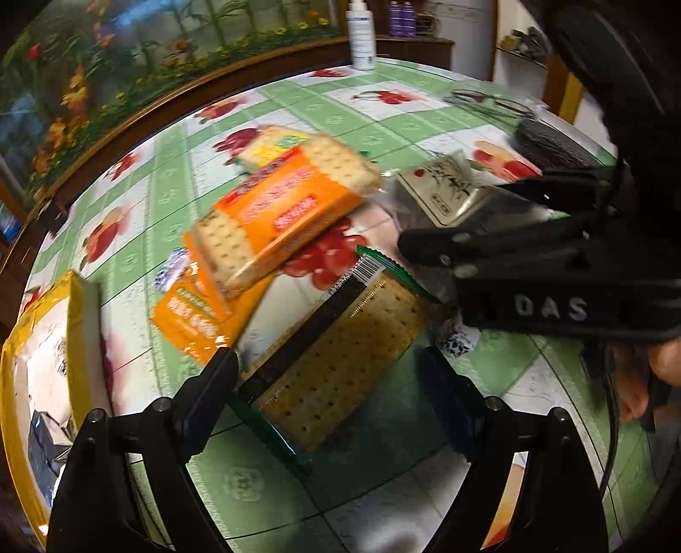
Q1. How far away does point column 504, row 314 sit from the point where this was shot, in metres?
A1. 0.061

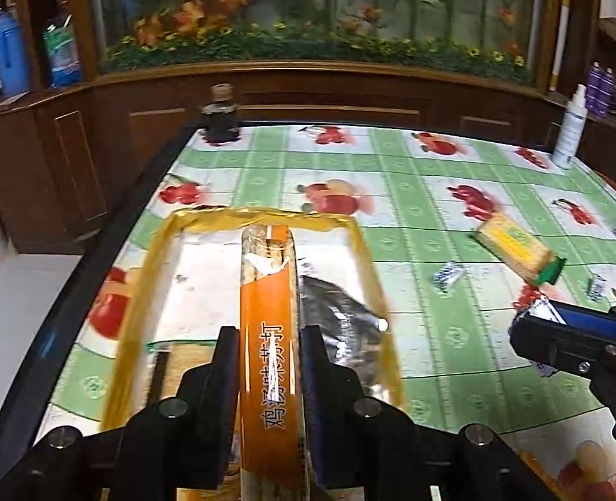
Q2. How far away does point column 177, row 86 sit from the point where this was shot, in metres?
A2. 1.152

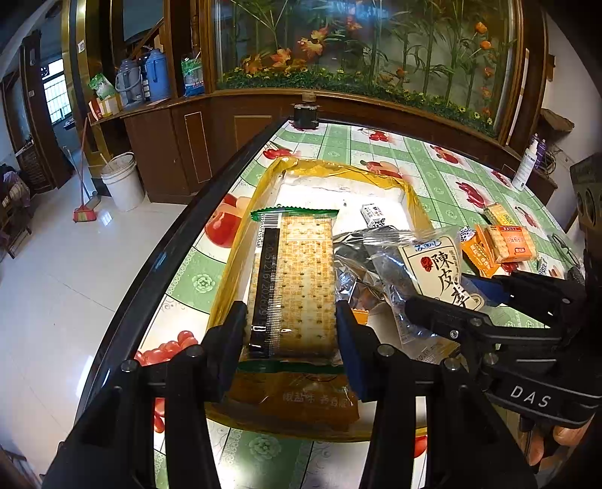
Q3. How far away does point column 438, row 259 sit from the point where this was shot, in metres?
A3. 0.121

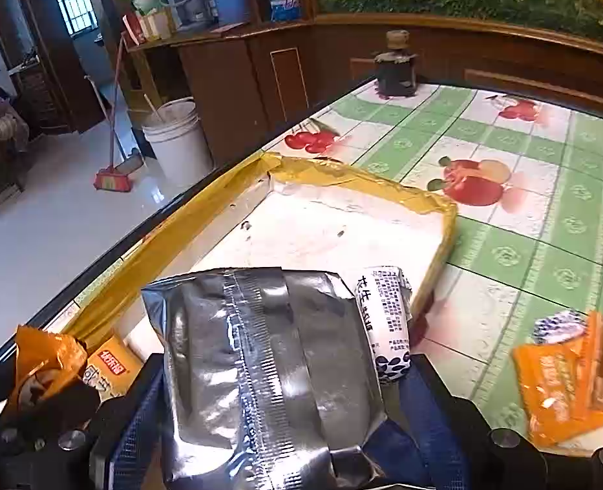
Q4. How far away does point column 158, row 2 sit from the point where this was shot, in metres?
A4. 1.520

